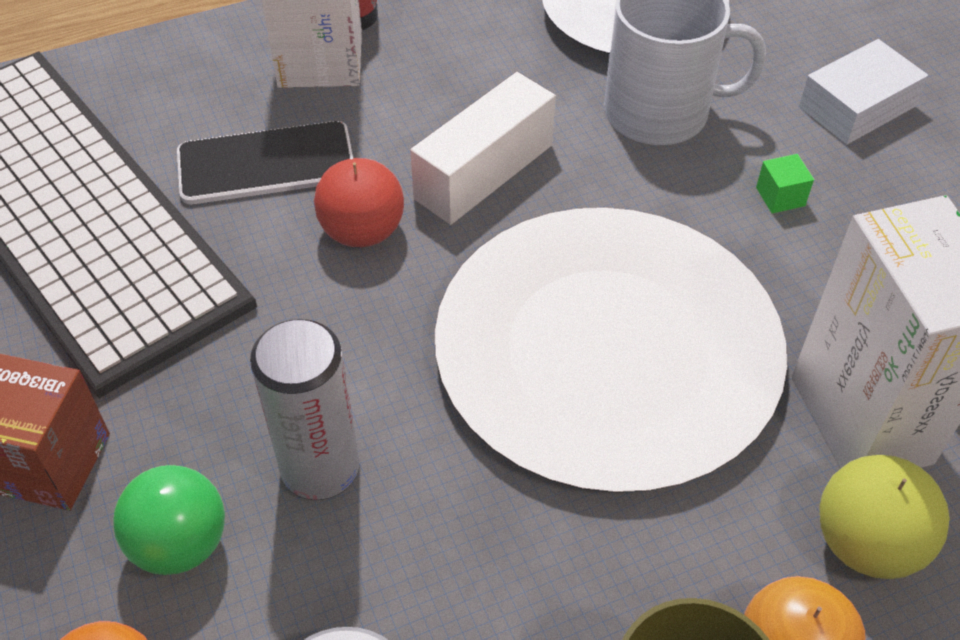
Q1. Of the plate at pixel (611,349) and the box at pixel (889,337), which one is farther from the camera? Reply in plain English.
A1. Between the box at pixel (889,337) and the plate at pixel (611,349), the greater distance from the camera belongs to the plate.

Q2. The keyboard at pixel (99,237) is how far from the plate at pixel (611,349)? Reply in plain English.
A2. The straight-line distance between the plate at pixel (611,349) and the keyboard at pixel (99,237) is 398 mm.

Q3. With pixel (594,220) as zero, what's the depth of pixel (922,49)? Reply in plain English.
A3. Relative to the camera, pixel (922,49) is deeper than pixel (594,220) by 147 mm.

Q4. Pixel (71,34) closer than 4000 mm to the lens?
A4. yes

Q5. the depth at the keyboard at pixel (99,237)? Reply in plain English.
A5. From the lens, the keyboard at pixel (99,237) is about 876 mm away.

